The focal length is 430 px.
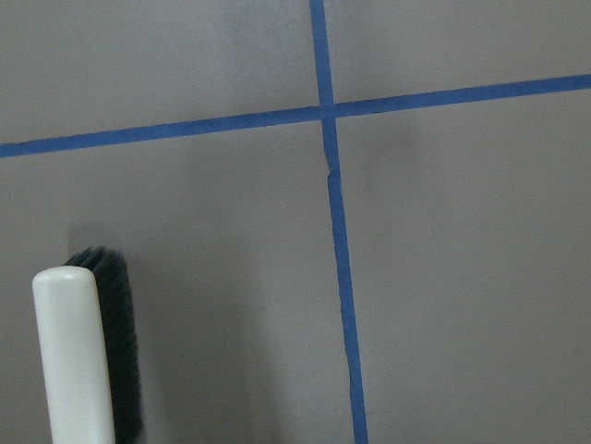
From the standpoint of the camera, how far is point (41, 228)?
1.042 ft

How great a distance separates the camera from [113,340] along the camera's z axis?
1.054ft

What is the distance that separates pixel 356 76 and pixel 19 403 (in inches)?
13.95

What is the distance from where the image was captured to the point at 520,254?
31.0 centimetres

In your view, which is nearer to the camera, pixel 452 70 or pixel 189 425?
pixel 452 70

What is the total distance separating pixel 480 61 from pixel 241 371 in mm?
284

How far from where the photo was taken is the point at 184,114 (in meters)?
0.309

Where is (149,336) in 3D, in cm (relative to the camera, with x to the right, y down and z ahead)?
(-11.1, 8.7, 32.1)

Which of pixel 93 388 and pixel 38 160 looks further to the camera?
pixel 38 160

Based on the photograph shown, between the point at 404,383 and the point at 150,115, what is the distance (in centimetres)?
27.2

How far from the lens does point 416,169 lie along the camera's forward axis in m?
0.308

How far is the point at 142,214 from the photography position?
1.034 ft

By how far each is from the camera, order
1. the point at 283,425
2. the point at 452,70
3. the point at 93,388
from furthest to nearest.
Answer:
the point at 283,425 → the point at 452,70 → the point at 93,388

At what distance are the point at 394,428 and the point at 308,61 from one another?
0.278 m

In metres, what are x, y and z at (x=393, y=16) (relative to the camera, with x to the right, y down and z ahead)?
(0.069, -0.144, 0.301)

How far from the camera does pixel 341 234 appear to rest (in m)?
0.313

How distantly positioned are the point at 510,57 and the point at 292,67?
15.4 centimetres

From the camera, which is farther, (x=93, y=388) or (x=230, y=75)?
(x=230, y=75)

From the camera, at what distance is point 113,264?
0.317 m

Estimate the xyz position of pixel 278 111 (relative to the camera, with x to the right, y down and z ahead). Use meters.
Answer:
(-0.013, -0.079, 0.308)

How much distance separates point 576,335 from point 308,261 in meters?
0.205

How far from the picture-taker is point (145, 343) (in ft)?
1.056

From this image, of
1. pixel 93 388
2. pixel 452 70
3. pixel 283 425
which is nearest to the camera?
pixel 93 388
